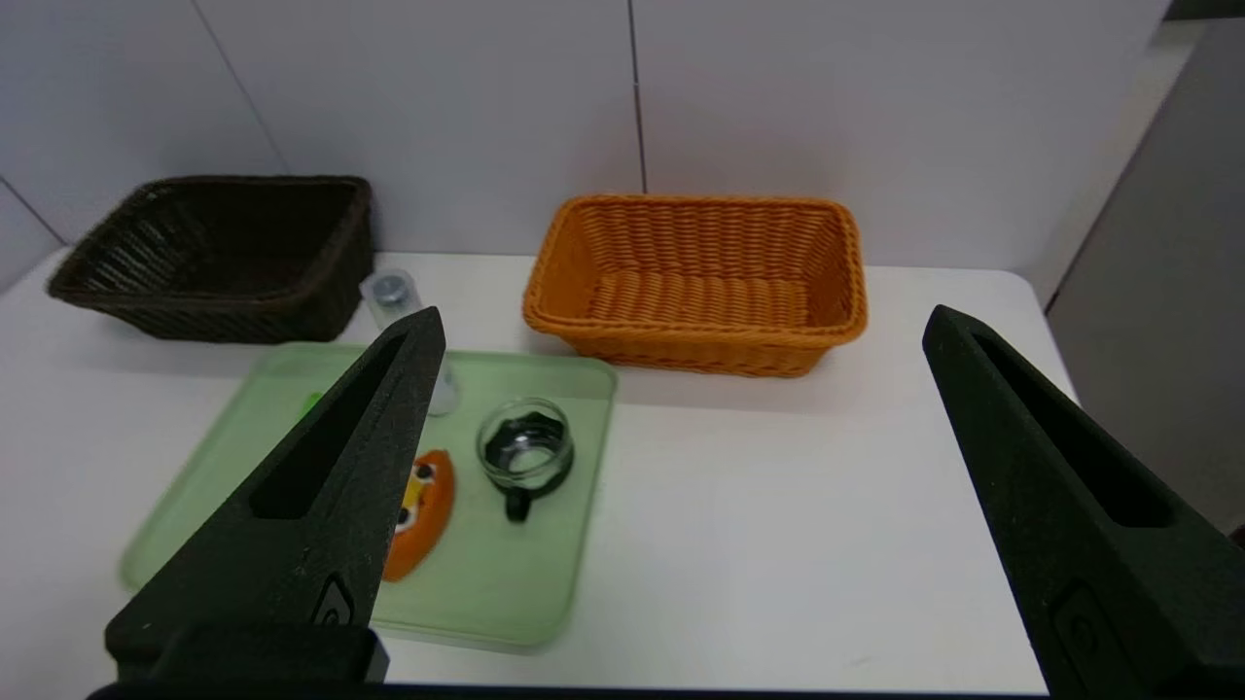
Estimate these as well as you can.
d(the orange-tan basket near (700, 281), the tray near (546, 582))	13.7 inches
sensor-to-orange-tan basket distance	26.5 inches
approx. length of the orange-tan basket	11.5 inches
